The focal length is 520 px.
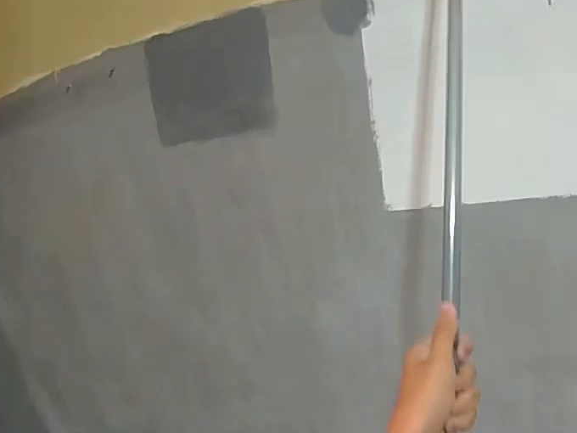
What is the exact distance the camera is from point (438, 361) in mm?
416

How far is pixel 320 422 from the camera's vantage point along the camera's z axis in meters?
1.340

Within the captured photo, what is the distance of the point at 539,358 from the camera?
1.132 meters

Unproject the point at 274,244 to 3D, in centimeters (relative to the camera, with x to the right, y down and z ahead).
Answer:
(-3.3, 6.4, 120.3)

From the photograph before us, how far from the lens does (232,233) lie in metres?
1.226

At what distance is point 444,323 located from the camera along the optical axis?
0.445 meters

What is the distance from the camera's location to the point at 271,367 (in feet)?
4.305

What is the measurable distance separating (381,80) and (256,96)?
27.1 centimetres

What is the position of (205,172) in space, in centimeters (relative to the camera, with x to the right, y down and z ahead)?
(-19.4, -10.4, 120.3)

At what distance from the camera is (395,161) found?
108.7 cm

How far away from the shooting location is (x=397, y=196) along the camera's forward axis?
1102mm

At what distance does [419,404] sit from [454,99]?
32.1 cm

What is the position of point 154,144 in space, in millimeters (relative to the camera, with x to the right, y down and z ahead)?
(-321, -174, 1206)

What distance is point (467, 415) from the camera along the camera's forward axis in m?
0.414
